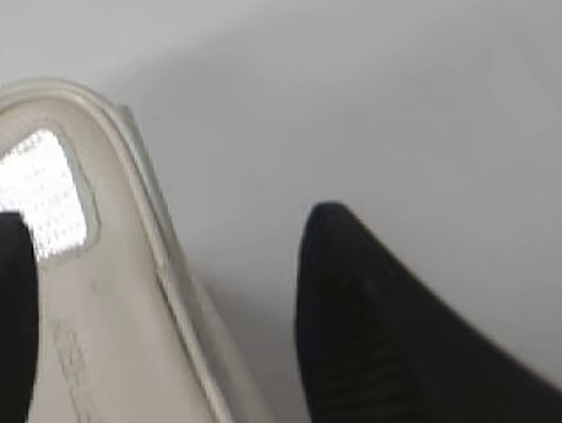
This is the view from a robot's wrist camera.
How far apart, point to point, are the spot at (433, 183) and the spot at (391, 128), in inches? I'd say 1.2 inches.
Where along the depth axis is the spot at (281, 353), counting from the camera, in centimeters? I'd estimate 33.7 centimeters.
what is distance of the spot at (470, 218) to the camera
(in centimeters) It's about 35.1 centimeters away.
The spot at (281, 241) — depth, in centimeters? Roughly 35.8 centimeters from the viewpoint.
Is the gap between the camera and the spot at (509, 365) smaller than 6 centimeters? No
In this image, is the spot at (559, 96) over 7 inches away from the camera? Yes
